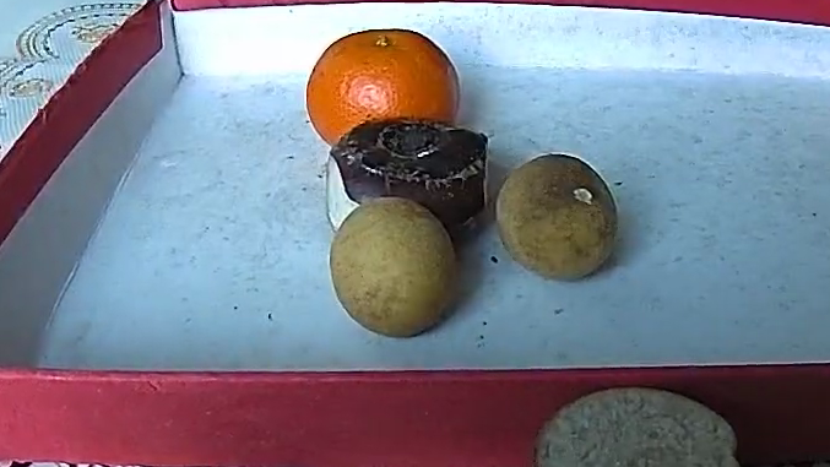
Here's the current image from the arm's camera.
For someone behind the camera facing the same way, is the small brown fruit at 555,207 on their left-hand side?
no

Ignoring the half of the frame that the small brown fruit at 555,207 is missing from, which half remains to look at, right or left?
right

